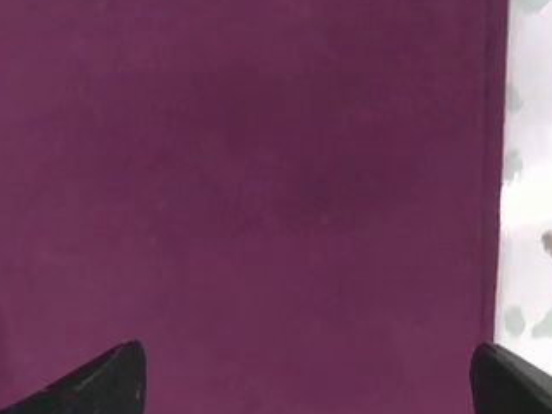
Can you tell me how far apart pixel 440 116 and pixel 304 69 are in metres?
0.043

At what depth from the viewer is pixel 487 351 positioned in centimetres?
13.4

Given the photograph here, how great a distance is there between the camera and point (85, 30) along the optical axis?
0.655 ft

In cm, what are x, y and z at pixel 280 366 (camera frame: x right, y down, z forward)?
(0.2, 5.5, 23.1)

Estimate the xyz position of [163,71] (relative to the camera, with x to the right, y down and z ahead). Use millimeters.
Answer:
(-32, -39, 202)

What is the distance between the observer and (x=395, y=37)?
0.647ft

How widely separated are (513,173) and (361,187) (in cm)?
4.8

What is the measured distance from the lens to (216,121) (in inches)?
8.12

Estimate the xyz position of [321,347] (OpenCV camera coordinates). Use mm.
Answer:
(16, 48, 228)

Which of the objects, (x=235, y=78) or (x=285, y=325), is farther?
(x=285, y=325)

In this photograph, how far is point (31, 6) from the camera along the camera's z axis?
19.8 cm

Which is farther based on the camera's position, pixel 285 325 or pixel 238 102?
pixel 285 325

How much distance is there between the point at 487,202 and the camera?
0.212 m

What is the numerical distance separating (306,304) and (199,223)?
1.73 inches

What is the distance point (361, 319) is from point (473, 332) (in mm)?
39

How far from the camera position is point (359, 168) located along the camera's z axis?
209 millimetres

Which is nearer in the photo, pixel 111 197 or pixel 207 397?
pixel 111 197

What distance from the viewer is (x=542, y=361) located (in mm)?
231

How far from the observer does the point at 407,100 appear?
0.665 feet

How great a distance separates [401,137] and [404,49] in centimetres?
2.5

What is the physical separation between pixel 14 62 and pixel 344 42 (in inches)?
3.73
